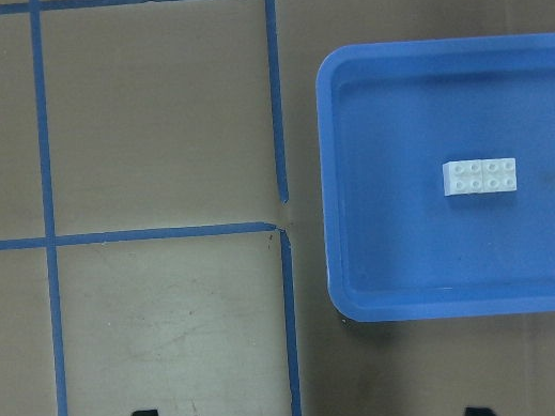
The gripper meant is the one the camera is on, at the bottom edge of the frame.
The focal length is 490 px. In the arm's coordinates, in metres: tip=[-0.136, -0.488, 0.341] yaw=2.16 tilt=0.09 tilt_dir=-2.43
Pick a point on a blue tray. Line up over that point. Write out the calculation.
Blue tray: at (406, 108)
Where the gripper would land: (292, 286)
Error right in the picture ~ 0.119 m
Error up in the picture ~ 0.180 m
Picture right, in the arm's axes = (cos(yaw), sin(yaw)) = (cos(2.16), sin(2.16)) = (-0.556, 0.831)
Picture up, in the arm's axes = (-sin(yaw), cos(yaw)) = (-0.831, -0.556)
Move = error right * picture right + error up * picture up = 0.119 * (-0.556, 0.831) + 0.180 * (-0.831, -0.556) = (-0.216, -0.001) m
New position = tip + move = (-0.136, -0.488) + (-0.216, -0.001) = (-0.352, -0.489) m
Distance to move = sqrt((-0.216)**2 + (-0.001)**2) = 0.216 m
Lined up before the move (within 0.02 m)? 0.216 >= 0.02, so no
